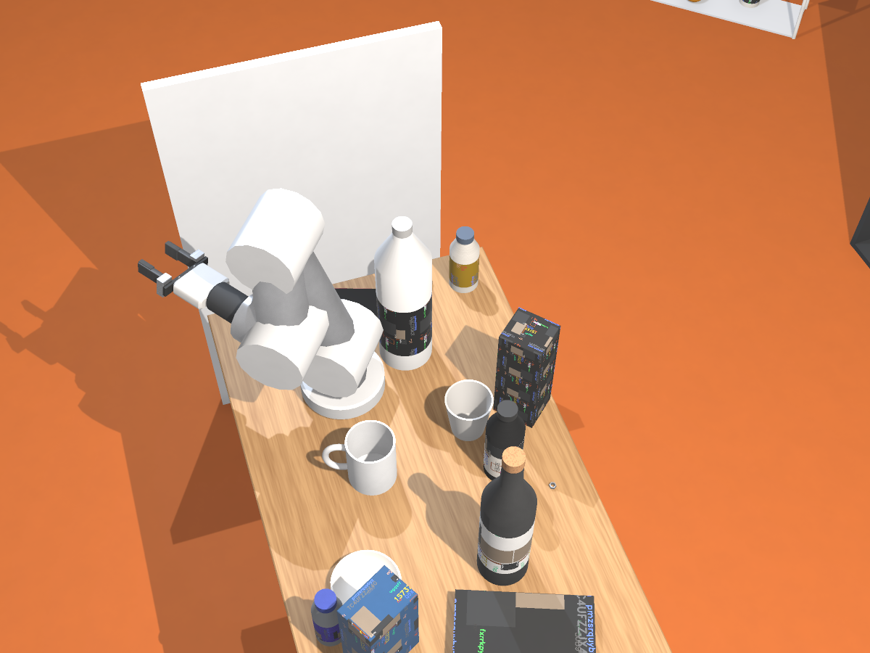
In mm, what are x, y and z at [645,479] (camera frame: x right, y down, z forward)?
(461, 334, 2565)

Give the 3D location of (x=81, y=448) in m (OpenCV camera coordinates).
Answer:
(-0.786, 0.272, 2.608)

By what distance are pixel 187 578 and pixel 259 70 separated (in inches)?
42.23

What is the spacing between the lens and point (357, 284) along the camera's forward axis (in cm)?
204.8

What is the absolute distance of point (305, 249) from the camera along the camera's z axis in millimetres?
1655

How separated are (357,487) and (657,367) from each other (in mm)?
1160

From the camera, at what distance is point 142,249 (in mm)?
2961

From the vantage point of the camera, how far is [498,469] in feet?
5.83

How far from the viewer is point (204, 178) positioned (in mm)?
2124

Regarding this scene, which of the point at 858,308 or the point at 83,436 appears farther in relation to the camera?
the point at 858,308

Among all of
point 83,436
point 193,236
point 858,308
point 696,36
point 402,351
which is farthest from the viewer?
point 696,36

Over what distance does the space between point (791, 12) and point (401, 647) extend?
2620mm

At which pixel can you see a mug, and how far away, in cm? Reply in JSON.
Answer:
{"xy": [367, 448], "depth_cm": 182.3}

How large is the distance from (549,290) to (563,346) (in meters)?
0.17

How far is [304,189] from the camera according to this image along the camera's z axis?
7.307ft

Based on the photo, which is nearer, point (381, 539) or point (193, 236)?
point (381, 539)

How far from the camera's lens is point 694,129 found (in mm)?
3230

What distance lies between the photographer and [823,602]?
2392mm
